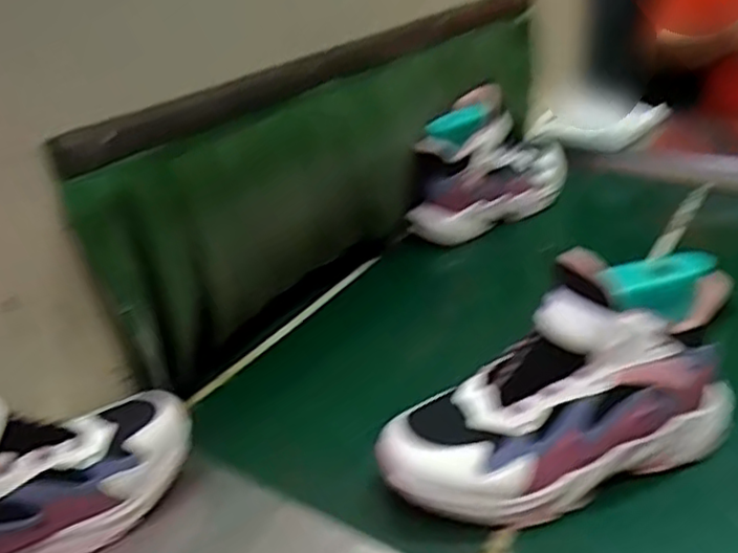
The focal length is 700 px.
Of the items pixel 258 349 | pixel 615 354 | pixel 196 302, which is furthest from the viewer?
pixel 258 349

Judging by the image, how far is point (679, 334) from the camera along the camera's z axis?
0.50m

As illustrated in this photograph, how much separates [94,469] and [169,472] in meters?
0.06

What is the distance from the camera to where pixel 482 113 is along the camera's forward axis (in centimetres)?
86.9

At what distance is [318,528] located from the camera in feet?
1.47

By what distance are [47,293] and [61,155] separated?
95 mm

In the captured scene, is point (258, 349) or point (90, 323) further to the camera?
point (258, 349)

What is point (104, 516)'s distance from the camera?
1.497ft

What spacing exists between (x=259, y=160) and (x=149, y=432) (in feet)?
0.90

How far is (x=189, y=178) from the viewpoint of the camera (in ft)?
1.91

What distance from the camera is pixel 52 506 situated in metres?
0.42

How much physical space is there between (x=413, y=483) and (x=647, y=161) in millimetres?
747

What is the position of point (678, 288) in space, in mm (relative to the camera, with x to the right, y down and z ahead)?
(221, 8, 490)

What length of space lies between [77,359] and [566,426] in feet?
1.26

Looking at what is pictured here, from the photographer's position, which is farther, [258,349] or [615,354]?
[258,349]

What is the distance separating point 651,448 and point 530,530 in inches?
4.25

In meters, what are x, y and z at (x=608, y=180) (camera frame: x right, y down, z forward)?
(0.363, -0.146, 1.047)

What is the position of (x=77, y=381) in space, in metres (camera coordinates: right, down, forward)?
(-0.243, 0.088, 0.584)

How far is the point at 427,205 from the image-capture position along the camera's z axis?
2.803 feet

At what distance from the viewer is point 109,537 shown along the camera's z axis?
1.529 ft

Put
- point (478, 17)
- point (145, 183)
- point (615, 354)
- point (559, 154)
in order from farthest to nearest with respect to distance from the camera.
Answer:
point (559, 154) > point (478, 17) > point (145, 183) > point (615, 354)

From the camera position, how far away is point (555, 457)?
0.48 m

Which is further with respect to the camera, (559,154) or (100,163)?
(559,154)
